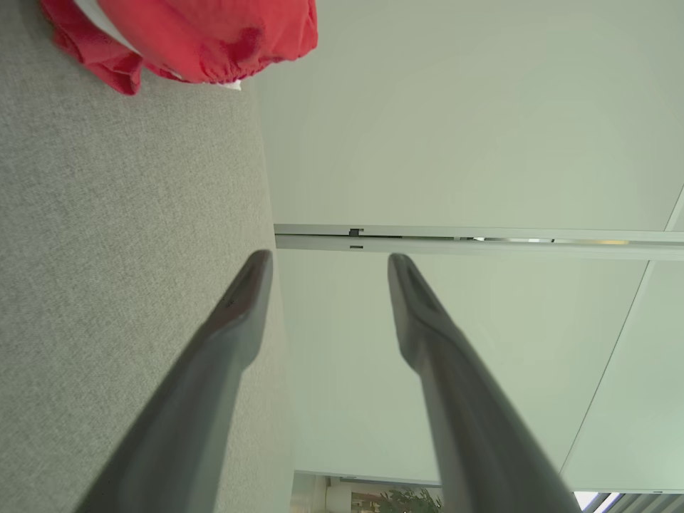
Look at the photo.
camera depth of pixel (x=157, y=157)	8.1 inches
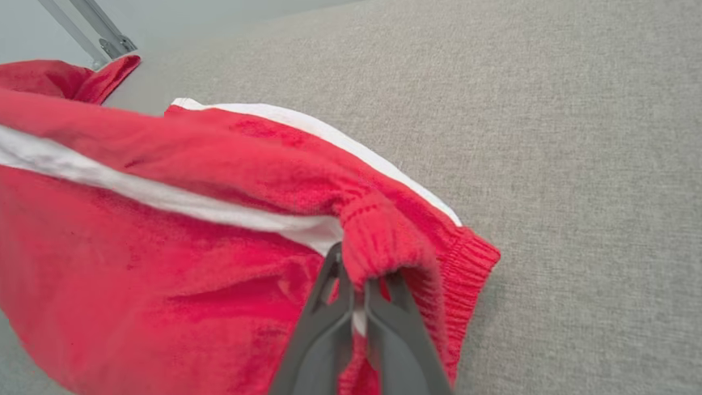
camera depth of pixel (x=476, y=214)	8.2 inches
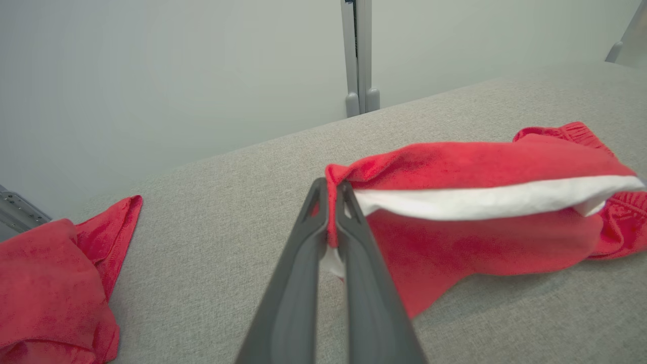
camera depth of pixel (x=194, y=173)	13.6 inches
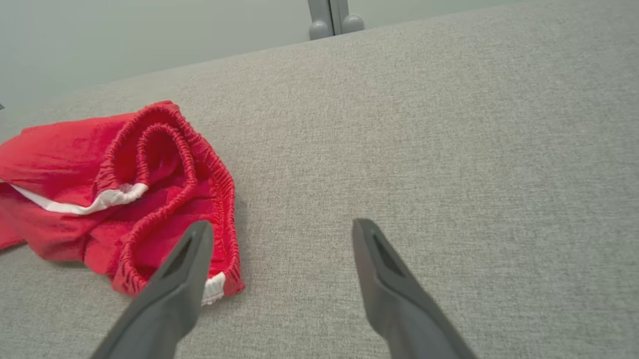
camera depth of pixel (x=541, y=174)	8.6 inches
